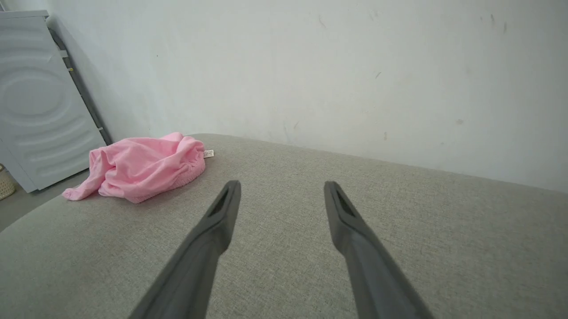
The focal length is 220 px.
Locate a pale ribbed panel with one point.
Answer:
(36, 102)

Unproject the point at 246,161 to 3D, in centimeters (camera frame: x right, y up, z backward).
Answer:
(-6.6, -0.6, -39.3)

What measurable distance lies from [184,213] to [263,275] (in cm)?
14.1

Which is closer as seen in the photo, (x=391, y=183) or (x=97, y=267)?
(x=97, y=267)

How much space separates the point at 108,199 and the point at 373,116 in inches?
20.04

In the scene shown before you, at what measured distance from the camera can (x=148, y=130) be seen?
3.669 feet

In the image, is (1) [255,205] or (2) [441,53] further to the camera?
(2) [441,53]

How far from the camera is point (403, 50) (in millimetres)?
383

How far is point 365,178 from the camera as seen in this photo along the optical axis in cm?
31.3

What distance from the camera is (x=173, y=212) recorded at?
11.15 inches

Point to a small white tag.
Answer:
[208,153]

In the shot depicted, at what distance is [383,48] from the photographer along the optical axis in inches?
15.70

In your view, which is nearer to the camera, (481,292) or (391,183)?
(481,292)

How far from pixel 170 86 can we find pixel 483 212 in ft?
3.086

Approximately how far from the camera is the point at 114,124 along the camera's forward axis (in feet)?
4.486

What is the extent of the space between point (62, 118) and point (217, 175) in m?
1.454

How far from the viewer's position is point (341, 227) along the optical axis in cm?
8.3

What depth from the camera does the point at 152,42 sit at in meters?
0.765

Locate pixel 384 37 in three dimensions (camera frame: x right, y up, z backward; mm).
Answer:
(183, 219, -391)
